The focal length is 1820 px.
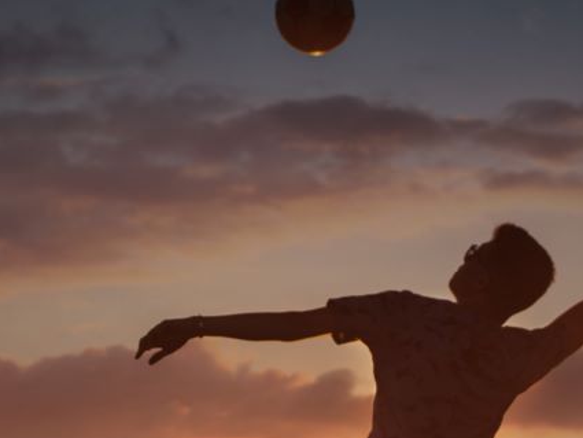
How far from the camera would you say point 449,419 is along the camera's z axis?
355 inches

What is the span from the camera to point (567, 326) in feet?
31.1

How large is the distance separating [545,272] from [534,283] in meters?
0.08

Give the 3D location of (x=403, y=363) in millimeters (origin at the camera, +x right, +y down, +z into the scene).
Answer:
(558, 715, 9034)

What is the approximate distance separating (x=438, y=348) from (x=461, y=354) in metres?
0.13

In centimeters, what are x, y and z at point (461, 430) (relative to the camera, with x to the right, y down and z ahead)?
(85, 105, 905)

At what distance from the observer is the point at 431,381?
29.5 ft

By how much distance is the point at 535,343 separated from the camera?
933cm

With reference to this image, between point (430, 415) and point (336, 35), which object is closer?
point (430, 415)

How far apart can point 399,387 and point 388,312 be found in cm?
39

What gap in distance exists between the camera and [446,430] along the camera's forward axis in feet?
29.5

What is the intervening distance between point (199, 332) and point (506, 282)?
5.22 ft

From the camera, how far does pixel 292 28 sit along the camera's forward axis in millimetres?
14813

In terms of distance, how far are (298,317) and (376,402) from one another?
59cm

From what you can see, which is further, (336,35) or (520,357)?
(336,35)

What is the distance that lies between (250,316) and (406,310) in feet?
2.60

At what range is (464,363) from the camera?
29.9 ft

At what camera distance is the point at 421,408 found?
898 cm

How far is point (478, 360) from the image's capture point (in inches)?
360

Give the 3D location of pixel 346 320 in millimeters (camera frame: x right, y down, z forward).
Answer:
(272, 504, 9040)
